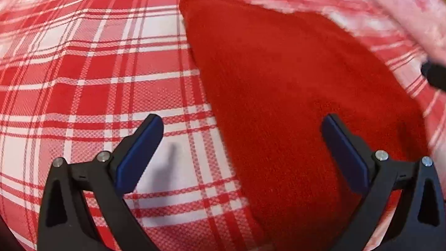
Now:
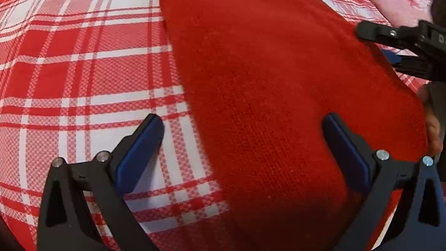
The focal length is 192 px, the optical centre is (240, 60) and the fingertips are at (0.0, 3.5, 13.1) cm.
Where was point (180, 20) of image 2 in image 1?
[204, 49]
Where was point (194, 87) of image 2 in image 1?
[220, 105]
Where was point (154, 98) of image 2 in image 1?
[188, 113]
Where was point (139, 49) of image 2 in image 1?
[173, 73]
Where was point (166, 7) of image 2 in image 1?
[192, 38]
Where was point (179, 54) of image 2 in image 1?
[206, 78]
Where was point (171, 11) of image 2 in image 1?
[197, 42]
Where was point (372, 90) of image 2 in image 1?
[374, 99]
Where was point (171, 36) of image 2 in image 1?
[198, 62]
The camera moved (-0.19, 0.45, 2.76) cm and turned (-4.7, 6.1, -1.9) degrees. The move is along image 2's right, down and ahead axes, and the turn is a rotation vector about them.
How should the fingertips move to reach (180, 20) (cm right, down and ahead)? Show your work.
Match in image 1: (204, 49)
Lens distortion: too large to triangulate
Depth ≈ 13.6 cm
Right of the camera ≈ -4.6 cm
Down from the camera ≈ -3.0 cm
Offset = (right, down, depth) − fingertips = (-4.6, -3.0, 13.6) − (0.0, 3.5, 13.1) = (-4.6, -6.5, 0.5) cm
Is that point where the fingertips would close? no
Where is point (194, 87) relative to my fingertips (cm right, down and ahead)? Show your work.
Match in image 1: (220, 105)
Lens distortion: small
Without the rotation = (220, 105) rotated by (4.7, -6.1, 1.9) degrees = (198, 88)
Disparity in x = 198 − 194 = 4 px, too small to triangulate
Depth ≈ 11.3 cm
Right of the camera = (x − centre x) × depth / focal length = (194 − 240) × 11.3 / 192 = -2.7 cm
Down from the camera = (y − centre y) × depth / focal length = (87 − 60) × 11.3 / 192 = 1.6 cm
Offset = (right, down, depth) − fingertips = (-2.7, 1.6, 11.3) − (0.0, 3.5, 13.1) = (-2.7, -1.9, -1.8) cm
Is that point where the fingertips would close? no
